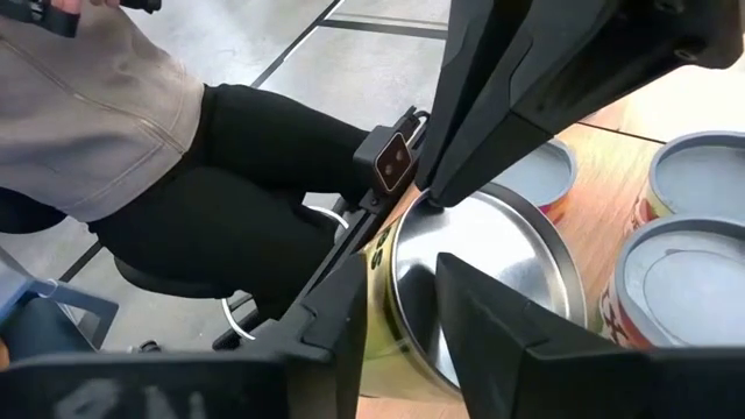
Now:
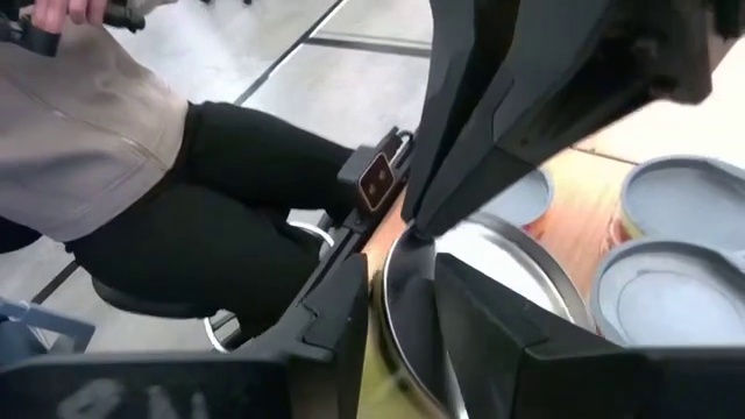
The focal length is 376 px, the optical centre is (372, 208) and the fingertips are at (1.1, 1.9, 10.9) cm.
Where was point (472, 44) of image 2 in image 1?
[491, 7]
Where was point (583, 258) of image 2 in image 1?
[606, 240]
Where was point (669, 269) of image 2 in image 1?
[701, 248]
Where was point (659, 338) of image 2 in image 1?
[688, 319]
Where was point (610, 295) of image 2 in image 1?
[636, 274]
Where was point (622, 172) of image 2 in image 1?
[650, 152]
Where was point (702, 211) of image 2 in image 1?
[738, 190]
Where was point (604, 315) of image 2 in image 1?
[629, 295]
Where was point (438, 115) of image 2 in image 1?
[453, 82]
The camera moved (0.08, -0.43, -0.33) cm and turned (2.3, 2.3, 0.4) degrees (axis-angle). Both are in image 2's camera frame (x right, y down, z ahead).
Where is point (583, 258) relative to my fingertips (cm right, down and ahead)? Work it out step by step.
In image 1: (606, 240)
Lens distortion: small
Corrected for the turn = (606, 240) rotated by (-2.3, -2.3, -0.4) degrees = (587, 253)
Shift in y = 253 - 258 = -5 px, too small to triangulate
Depth by eye ~ 24.3 cm
Right of the camera ~ 13.8 cm
Down from the camera ~ 3.3 cm
From the fingertips = (right, down, depth) - fingertips = (13.8, 3.3, 24.3) - (1.1, 1.9, 10.9) = (12.7, 1.4, 13.4) cm
Is that point where the fingertips would close? no
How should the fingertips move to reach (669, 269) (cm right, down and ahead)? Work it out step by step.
In image 1: (701, 248)
Lens distortion: small
Corrected for the turn = (701, 248) rotated by (-2.3, -2.3, -0.4) degrees = (677, 260)
Shift in y = 260 - 269 = -9 px, too small to triangulate
Depth by eye ~ 15.3 cm
Right of the camera ~ 12.3 cm
Down from the camera ~ 2.5 cm
From the fingertips = (right, down, depth) - fingertips = (12.3, 2.5, 15.3) - (1.1, 1.9, 10.9) = (11.2, 0.6, 4.4) cm
Is that point where the fingertips would close? no
